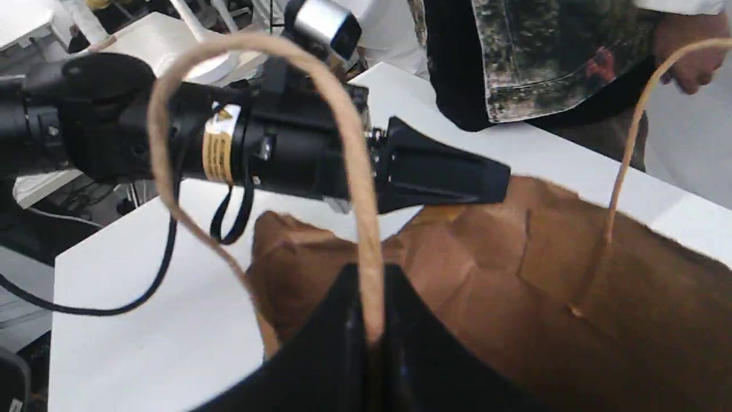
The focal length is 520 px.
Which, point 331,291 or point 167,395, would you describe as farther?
point 167,395

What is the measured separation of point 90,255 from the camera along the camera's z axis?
2.895 ft

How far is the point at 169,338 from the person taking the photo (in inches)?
25.63

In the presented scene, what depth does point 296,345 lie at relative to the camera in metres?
0.080

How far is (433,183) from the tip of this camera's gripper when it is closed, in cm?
16.6

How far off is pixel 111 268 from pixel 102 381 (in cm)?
23.4

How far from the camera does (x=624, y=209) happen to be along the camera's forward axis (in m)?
0.552

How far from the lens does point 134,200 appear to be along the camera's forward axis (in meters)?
2.731

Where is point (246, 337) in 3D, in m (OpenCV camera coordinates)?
(-0.143, 0.187, 0.603)

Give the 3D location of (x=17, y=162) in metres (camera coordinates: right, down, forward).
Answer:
(-0.178, -0.007, 0.263)

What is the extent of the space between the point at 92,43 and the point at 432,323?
2291 mm

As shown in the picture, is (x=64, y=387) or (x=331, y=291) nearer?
(x=331, y=291)

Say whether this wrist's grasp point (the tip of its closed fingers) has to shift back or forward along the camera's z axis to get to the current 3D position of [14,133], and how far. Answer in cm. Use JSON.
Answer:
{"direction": "forward", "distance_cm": 13.3}

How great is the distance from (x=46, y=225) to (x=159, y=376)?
140.2 centimetres

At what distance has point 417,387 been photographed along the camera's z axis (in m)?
0.067

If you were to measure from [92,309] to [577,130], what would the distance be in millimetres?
714

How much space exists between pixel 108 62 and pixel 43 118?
0.045 meters

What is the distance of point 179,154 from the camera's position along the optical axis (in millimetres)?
269

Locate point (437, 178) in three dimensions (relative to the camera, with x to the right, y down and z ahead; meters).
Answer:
(0.036, 0.001, 0.282)

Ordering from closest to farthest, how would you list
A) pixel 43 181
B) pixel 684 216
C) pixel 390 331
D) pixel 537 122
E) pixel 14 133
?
1. pixel 390 331
2. pixel 14 133
3. pixel 684 216
4. pixel 537 122
5. pixel 43 181

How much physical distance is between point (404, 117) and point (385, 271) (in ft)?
2.500

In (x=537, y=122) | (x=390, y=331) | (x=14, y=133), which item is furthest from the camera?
(x=537, y=122)

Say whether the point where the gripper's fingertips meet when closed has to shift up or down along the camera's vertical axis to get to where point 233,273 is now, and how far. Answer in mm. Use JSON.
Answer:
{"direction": "down", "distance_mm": 103}

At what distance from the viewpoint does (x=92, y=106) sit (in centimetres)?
25.9

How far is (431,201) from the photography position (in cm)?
28.7

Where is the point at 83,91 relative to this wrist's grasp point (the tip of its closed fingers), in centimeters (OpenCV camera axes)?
(-14.2, -7.1, 13.8)
